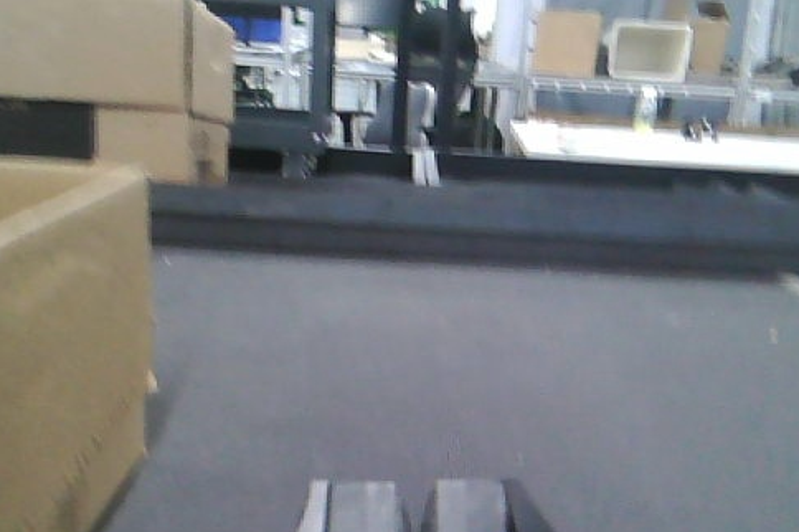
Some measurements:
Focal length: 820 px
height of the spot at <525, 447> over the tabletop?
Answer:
approximately 0.0 cm
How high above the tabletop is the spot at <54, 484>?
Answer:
approximately 6.4 cm
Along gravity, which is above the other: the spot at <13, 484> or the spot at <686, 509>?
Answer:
the spot at <13, 484>
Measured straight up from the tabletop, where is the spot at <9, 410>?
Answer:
approximately 12.4 cm
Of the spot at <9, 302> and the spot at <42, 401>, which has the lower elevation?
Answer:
the spot at <42, 401>
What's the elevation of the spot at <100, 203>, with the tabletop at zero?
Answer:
approximately 18.9 cm
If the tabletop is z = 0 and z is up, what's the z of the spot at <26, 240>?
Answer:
approximately 19.1 cm
